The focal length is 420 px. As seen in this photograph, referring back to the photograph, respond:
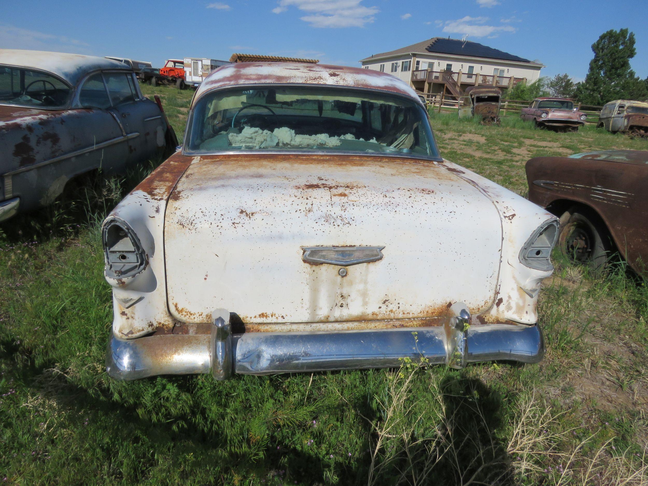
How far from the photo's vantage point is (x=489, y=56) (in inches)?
1591

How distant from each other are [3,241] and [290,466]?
3.23 m

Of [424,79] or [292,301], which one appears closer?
[292,301]

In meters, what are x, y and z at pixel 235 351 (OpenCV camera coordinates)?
(-0.37, 0.46, 1.75)

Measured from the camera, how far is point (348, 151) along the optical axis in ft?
8.60

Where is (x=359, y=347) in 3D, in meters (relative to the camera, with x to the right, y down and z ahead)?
(0.15, 0.45, 1.81)

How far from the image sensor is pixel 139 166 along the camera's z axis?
5082 mm

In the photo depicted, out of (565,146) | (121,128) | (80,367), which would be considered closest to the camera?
(80,367)

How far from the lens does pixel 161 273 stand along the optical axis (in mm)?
1737

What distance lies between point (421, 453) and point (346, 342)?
2.08ft

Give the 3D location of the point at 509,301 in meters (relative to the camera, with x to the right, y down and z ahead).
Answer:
(0.88, 0.28, 1.97)

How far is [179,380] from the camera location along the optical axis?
7.27 feet

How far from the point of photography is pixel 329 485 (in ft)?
5.70

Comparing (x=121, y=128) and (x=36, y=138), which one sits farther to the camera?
(x=121, y=128)

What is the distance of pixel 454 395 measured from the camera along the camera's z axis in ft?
6.84

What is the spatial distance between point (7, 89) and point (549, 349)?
5.28 metres

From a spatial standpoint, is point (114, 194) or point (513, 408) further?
point (114, 194)

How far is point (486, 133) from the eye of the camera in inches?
532

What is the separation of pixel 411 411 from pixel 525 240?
0.98 m

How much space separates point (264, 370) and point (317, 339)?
255mm

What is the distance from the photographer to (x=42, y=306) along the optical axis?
2734mm

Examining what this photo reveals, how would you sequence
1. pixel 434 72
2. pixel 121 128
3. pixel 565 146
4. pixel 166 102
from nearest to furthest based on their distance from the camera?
pixel 121 128
pixel 565 146
pixel 166 102
pixel 434 72

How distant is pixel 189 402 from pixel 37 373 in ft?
2.95
